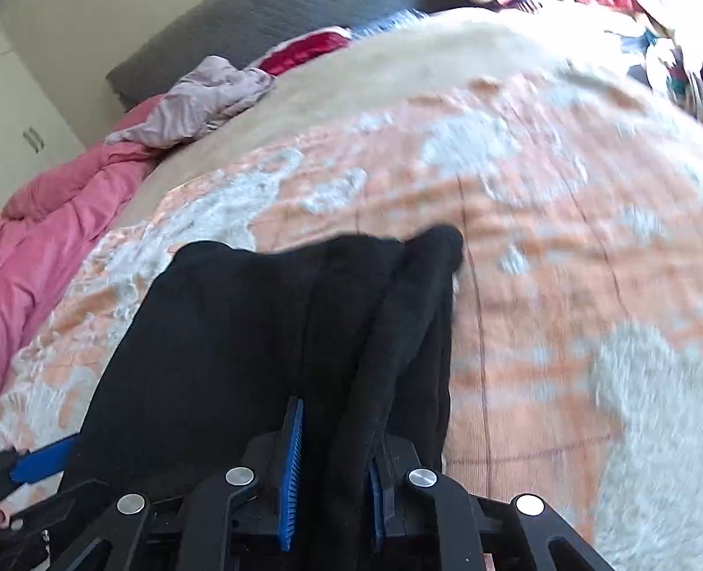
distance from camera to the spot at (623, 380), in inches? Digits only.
4.6
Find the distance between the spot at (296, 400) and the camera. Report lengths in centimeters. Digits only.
11.1
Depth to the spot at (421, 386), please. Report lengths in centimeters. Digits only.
12.2
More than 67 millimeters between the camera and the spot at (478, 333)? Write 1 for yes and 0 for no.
1
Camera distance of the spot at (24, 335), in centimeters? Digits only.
51.7
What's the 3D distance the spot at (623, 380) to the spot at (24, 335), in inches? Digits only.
36.0
